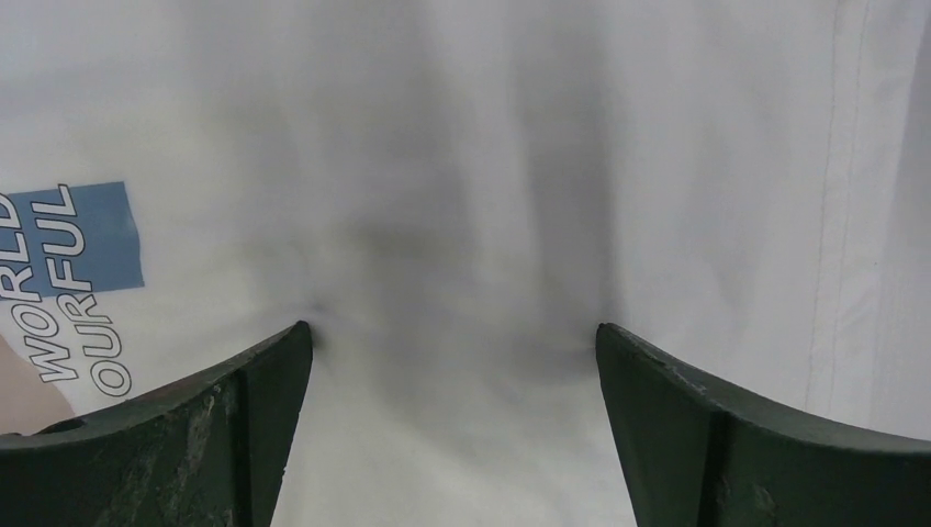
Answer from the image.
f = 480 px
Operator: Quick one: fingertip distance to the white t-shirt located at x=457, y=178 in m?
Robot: 0.048
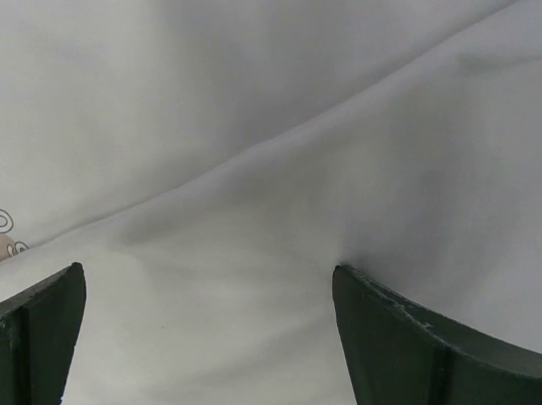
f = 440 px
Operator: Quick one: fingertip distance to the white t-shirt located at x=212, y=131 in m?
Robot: 0.048
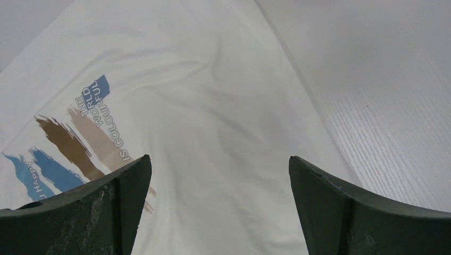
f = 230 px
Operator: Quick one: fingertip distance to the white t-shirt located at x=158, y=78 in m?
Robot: 0.187
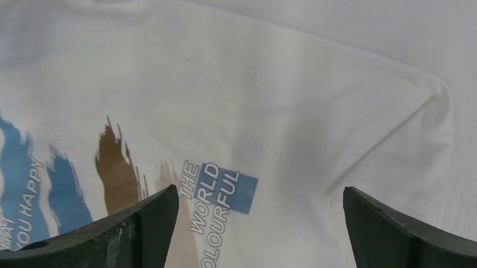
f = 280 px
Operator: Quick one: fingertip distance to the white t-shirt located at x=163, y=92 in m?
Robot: 0.142
